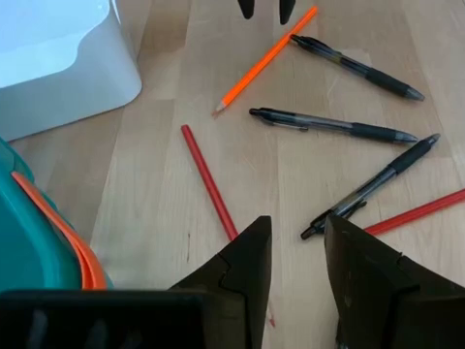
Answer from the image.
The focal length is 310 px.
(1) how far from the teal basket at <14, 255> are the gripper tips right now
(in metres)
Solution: 0.230 metres
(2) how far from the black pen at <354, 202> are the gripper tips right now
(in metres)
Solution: 0.135 metres
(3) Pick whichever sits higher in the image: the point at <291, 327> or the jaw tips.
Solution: the jaw tips
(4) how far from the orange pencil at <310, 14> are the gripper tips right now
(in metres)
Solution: 0.303 metres
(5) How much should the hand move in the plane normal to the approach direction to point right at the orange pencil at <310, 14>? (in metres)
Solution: 0.036 metres to the right, 0.107 metres up
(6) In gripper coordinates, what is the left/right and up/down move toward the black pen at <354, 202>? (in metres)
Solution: 0.054 metres to the right, 0.041 metres down
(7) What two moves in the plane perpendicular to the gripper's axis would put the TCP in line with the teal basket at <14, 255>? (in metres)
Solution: 0.195 metres to the left, 0.075 metres down
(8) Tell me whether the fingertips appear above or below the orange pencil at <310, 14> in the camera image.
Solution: below
